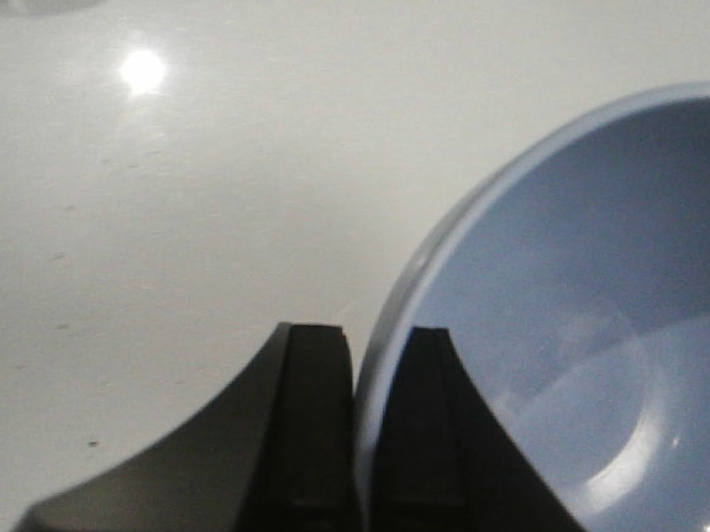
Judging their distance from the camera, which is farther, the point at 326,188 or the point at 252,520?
the point at 326,188

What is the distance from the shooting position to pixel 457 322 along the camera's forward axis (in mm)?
143

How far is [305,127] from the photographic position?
313mm

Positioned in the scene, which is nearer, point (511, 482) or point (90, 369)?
point (511, 482)

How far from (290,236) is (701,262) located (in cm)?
19.4

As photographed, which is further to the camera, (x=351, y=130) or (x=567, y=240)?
(x=351, y=130)

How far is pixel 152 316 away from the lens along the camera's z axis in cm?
29.1

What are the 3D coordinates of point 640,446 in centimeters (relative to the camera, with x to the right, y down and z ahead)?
(7.6, 4.8, 16.4)

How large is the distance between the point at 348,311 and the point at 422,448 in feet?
0.724

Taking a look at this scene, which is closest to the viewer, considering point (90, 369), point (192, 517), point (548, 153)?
point (192, 517)

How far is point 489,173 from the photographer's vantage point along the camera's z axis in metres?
0.318

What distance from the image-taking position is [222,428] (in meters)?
0.081

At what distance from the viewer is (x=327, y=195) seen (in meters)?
0.309

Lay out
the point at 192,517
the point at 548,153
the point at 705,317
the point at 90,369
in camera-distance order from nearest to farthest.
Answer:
the point at 192,517, the point at 548,153, the point at 705,317, the point at 90,369

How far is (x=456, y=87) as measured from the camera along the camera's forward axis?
0.323m

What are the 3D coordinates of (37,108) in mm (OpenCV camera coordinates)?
(-158, -79, 302)

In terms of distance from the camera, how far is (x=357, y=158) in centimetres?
31.3

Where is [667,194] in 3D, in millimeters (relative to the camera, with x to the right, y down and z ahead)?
(73, -17, 142)

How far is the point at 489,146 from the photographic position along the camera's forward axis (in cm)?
32.0

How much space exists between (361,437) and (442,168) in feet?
0.788

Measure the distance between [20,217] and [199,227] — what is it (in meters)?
0.083

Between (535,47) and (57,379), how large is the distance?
11.65 inches

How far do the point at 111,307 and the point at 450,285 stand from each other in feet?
0.674
